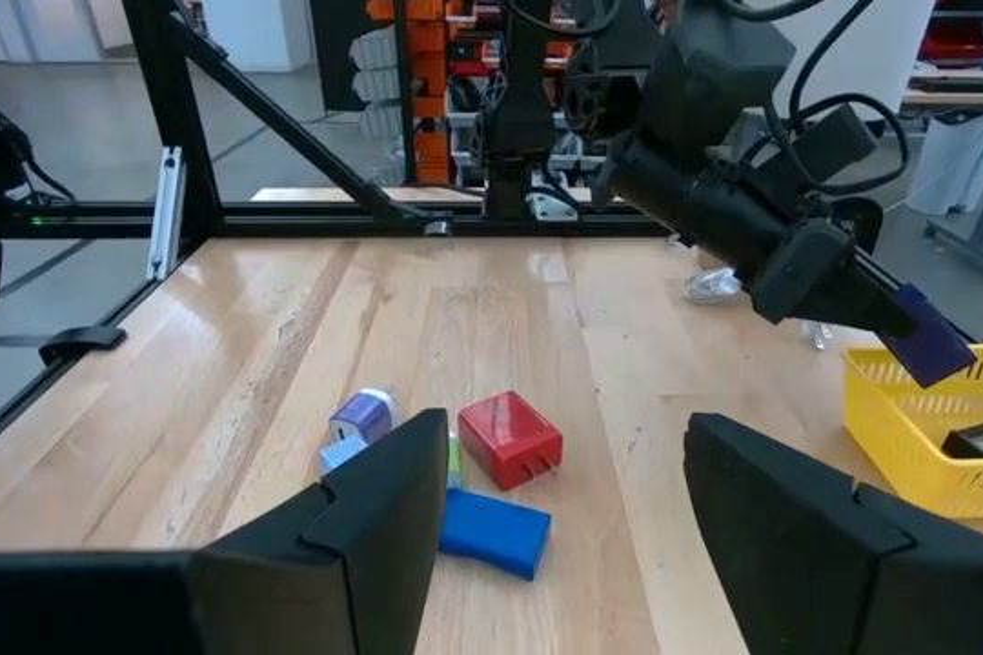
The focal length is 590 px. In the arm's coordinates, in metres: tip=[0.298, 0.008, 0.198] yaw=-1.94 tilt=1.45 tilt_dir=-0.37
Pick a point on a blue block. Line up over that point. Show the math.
Blue block: pixel (923, 328)
Where the gripper would land: below the image
Offset right in the image ≈ 0.240 m
Offset up in the image ≈ 0.227 m
Image right, in the arm's axes = (cos(yaw), sin(yaw)) = (cos(-1.94), sin(-1.94)) = (-0.361, -0.933)
Image up, in the arm's axes = (-sin(yaw), cos(yaw)) = (0.933, -0.361)
Move = offset right × image right + offset up × image up = 0.240 × (-0.361, -0.933) + 0.227 × (0.933, -0.361) = (0.125, -0.306) m
Goal = tip + move = (0.298, 0.008) + (0.125, -0.306) = (0.423, -0.298) m
Distance to move = √(0.125² + (-0.306)²) = 0.331 m
Already lined up (within 0.02 m)? 0.331 ≥ 0.02, so no
